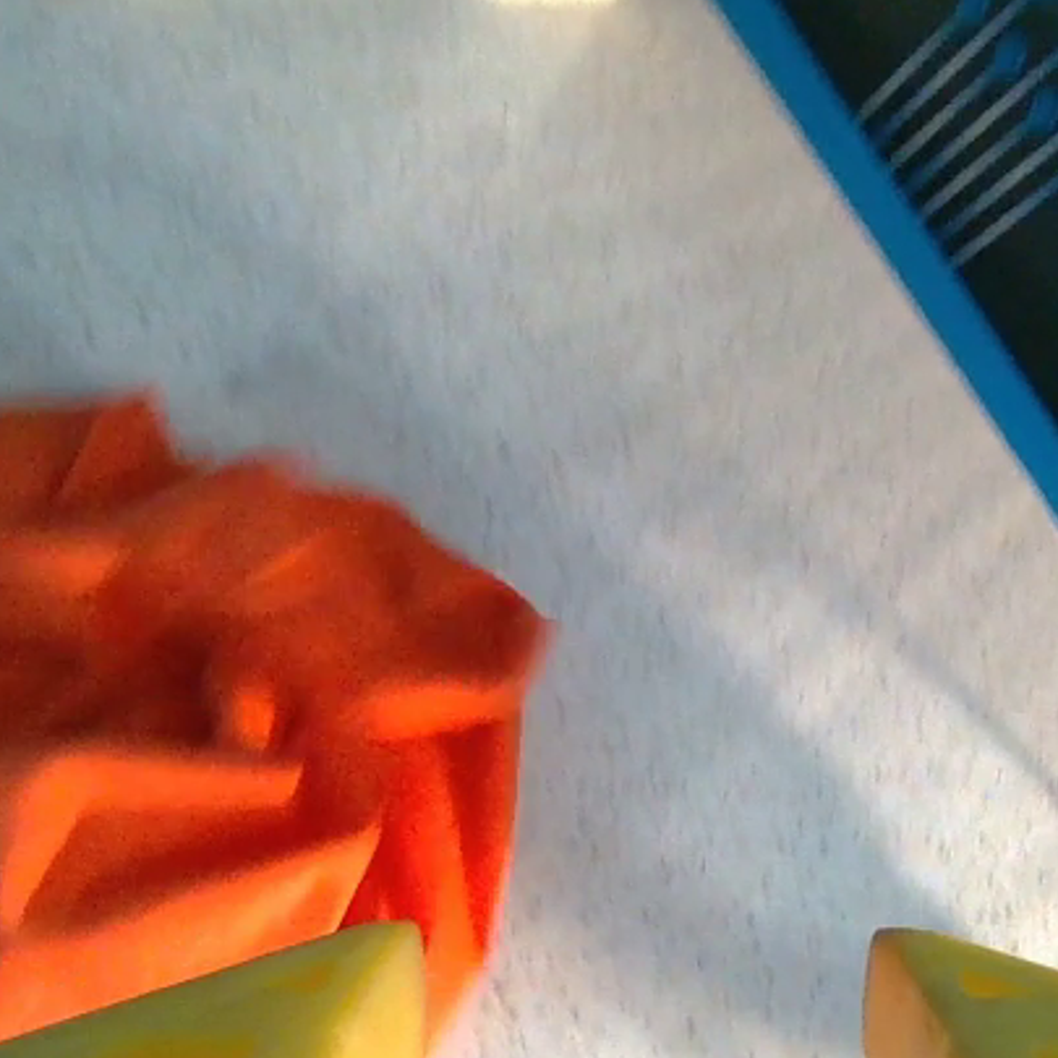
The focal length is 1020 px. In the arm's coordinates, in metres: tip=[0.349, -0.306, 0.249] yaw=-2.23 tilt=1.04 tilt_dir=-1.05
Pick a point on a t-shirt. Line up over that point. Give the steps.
T-shirt: at (108, 690)
Spot straight below the gripper: (172, 1054)
Offset right in the picture ~ -0.038 m
Offset up in the picture ~ 0.086 m
Picture right, in the arm's axes = (cos(yaw), sin(yaw)) = (cos(-2.23), sin(-2.23)) = (-0.612, -0.790)
Picture up, in the arm's axes = (-sin(yaw), cos(yaw)) = (0.790, -0.612)
Move = offset right * picture right + offset up * picture up = -0.038 * (-0.612, -0.790) + 0.086 * (0.790, -0.612) = (0.091, -0.023) m
Goal = tip + move = (0.349, -0.306) + (0.091, -0.023) = (0.440, -0.329) m
Length of the move = sqrt(0.091**2 + (-0.023)**2) = 0.094 m
Lined up already (within 0.02 m)? 0.094 >= 0.02, so no
